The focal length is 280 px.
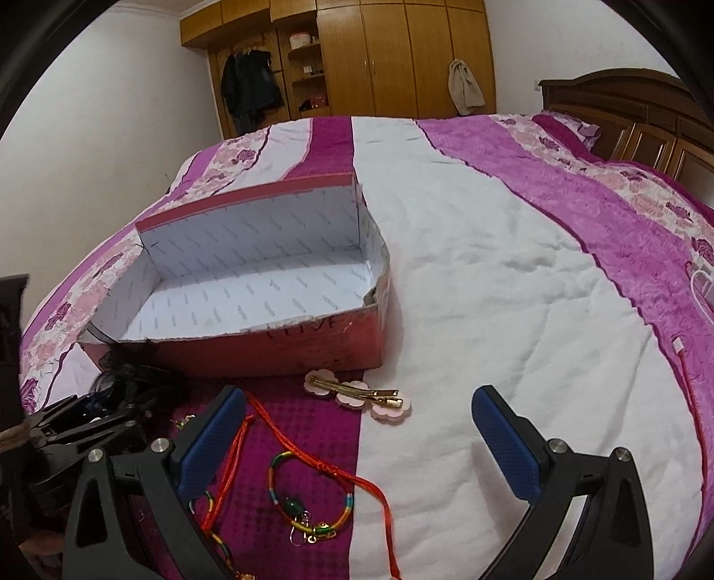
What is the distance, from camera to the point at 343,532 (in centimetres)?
9.5

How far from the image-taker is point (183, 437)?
0.066 meters

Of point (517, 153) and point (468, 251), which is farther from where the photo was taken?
point (517, 153)

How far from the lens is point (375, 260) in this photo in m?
0.218

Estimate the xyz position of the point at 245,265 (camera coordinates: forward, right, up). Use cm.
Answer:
(28.7, -12.5, 4.9)

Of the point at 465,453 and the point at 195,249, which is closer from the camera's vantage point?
the point at 465,453

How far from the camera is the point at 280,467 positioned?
12.1 cm

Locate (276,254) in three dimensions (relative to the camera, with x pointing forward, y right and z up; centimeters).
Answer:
(28.8, -8.9, 6.0)

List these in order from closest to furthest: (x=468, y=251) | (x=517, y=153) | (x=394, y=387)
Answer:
(x=394, y=387)
(x=468, y=251)
(x=517, y=153)

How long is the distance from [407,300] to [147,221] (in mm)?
295

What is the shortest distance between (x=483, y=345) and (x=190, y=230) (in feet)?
0.995

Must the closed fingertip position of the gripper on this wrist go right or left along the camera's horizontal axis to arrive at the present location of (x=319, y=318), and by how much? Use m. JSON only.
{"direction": "left", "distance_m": 0.020}

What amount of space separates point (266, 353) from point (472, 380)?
0.396 ft

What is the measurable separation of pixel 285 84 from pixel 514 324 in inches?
126.24

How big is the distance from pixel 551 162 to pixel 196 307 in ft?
3.611

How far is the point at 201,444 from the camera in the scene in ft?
0.221

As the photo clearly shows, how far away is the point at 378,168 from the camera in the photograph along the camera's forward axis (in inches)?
21.83

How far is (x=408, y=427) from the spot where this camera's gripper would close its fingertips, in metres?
0.037

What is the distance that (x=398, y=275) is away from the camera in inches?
9.05

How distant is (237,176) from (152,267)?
609 mm

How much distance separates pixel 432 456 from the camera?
0.119 metres

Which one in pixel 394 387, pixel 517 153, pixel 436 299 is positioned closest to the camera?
pixel 394 387

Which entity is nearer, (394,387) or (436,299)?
(394,387)

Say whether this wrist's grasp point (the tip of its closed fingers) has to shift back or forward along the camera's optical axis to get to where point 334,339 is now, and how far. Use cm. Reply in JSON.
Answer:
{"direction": "forward", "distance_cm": 1.9}

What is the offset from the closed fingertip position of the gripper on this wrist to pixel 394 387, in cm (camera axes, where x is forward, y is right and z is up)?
(2.5, 2.1, -0.8)

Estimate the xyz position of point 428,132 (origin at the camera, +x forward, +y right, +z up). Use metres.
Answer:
(0.879, 0.279, 0.689)

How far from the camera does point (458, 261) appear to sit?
236mm
